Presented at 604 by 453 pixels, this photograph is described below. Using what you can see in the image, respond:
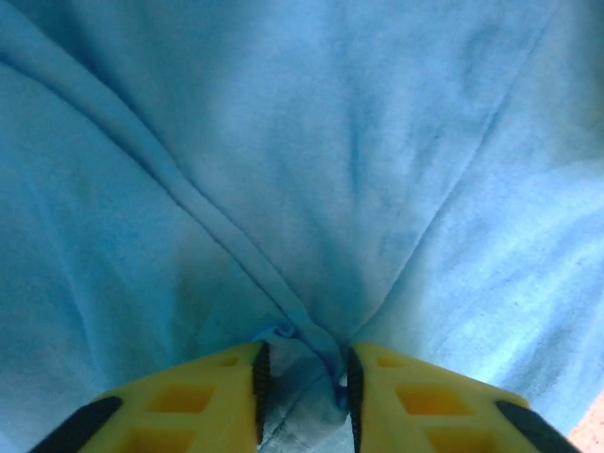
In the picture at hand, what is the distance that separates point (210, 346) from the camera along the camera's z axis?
0.09 metres

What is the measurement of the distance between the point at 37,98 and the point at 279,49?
52 millimetres

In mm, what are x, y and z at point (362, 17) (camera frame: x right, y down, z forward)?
(13, -44, 78)

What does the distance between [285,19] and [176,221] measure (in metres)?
0.05

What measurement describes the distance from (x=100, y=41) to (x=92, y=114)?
0.59 inches

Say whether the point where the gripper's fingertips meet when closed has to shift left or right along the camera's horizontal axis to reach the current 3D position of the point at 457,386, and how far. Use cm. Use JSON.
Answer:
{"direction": "right", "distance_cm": 2.7}

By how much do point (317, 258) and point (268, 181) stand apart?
0.02 m

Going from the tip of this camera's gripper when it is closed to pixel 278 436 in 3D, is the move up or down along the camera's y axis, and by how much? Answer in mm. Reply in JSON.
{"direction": "down", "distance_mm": 21}

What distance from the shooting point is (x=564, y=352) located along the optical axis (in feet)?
0.32

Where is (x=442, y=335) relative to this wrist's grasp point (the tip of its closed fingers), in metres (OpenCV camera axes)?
(0.035, -0.006, 0.001)

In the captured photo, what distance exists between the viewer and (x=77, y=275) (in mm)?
84

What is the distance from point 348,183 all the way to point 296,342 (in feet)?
0.13

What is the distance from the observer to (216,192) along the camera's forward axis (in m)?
0.08

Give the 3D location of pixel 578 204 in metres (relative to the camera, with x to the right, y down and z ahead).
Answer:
(0.066, -0.005, 0.087)

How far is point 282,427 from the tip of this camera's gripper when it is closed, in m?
0.02

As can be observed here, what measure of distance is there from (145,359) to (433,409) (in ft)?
0.22

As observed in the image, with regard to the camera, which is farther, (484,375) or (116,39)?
(484,375)

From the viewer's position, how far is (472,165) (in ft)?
0.28

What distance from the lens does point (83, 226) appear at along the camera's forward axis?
0.08 meters

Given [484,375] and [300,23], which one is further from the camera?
[484,375]

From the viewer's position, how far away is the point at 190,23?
0.08m

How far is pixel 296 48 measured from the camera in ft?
0.26

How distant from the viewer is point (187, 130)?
0.265 ft

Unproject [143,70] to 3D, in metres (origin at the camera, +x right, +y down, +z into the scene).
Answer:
(-0.034, -0.033, 0.077)
